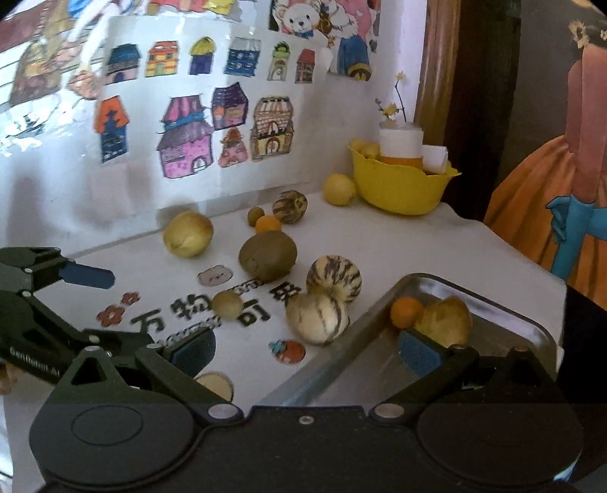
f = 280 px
Checking: how far is the tray seen at <531, 326> from my camera right now? Tell me briefly.
=> 9.4 in, roughly.
What's the distance to the spot at <326, 338> from the camera position? Tell me briefly.
=> 8.9 in or so.
Camera distance of the spot at <208, 196>? Tell me briefly.
=> Somewhere near 15.1 in.
What is the distance between the camera and the spot at <102, 200>? Tell me briefly.
=> Estimated at 11.3 in.
